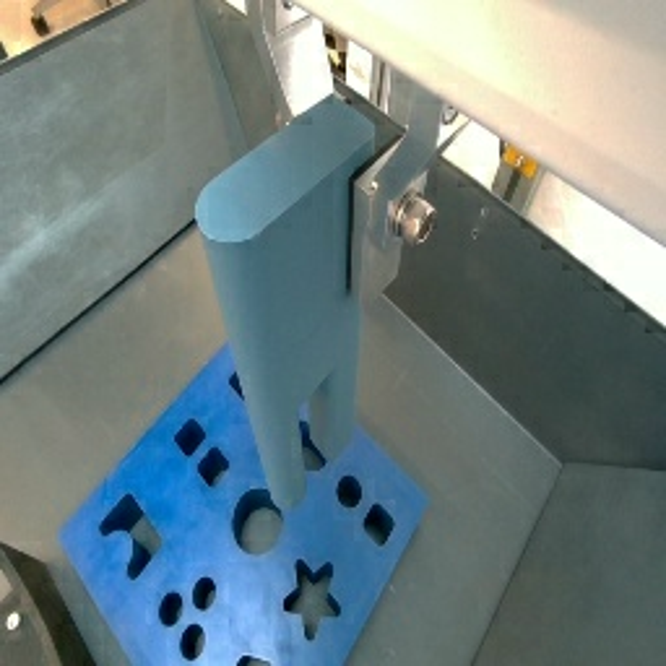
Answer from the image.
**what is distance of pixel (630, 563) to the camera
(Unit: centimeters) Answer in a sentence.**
Measured from the camera, pixel (630, 563) is 33 centimeters away.

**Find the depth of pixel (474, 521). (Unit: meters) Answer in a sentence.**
Pixel (474, 521) is at a depth of 0.40 meters.

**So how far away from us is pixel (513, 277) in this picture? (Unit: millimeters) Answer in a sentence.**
The camera sees pixel (513, 277) at a depth of 400 millimeters.

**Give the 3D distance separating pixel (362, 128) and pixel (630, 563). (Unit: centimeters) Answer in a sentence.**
The straight-line distance between pixel (362, 128) and pixel (630, 563) is 37 centimeters.

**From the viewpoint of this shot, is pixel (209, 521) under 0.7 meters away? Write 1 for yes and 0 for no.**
1

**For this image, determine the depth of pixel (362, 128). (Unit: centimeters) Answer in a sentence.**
Pixel (362, 128) is at a depth of 12 centimeters.

